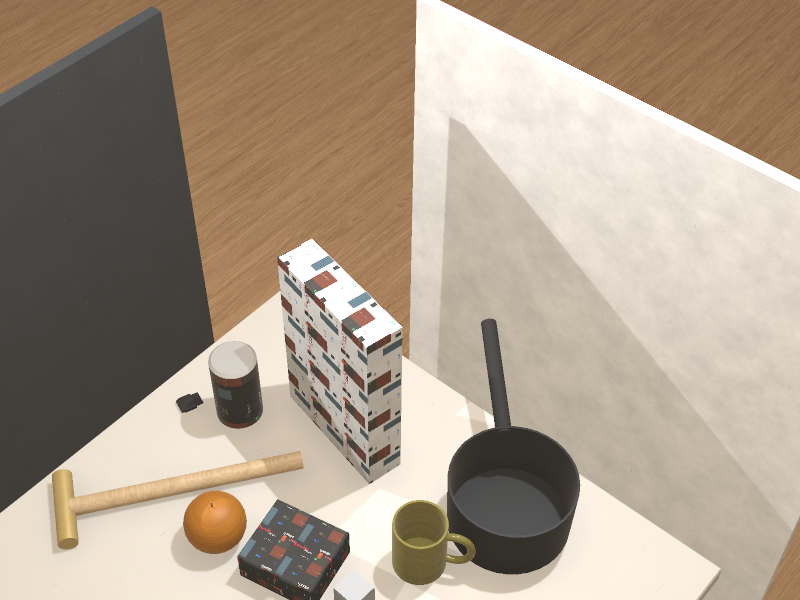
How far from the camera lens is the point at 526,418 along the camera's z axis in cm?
230.6

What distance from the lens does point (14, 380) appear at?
192.1 cm

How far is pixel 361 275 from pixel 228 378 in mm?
1528

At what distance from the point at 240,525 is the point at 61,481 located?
0.264m

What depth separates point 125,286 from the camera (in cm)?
201.9

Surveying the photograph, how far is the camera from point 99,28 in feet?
12.714

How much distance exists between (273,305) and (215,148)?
1.681 m

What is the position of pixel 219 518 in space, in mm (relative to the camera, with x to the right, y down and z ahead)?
(-229, 277, 1574)

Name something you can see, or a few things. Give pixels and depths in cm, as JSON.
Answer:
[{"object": "box", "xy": [294, 553], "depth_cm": 156.6}]

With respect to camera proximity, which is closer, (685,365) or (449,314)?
(685,365)

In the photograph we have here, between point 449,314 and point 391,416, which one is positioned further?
point 449,314

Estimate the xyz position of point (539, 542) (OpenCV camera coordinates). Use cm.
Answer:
(17.5, 30.3, 155.1)

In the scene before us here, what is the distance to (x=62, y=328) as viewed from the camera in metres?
1.948

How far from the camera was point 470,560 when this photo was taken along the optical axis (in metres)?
1.579

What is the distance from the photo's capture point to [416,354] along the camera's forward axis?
2.441m

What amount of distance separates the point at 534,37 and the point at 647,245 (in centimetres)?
217.7

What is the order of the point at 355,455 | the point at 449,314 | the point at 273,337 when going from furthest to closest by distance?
the point at 449,314
the point at 273,337
the point at 355,455

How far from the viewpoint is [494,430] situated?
5.390ft
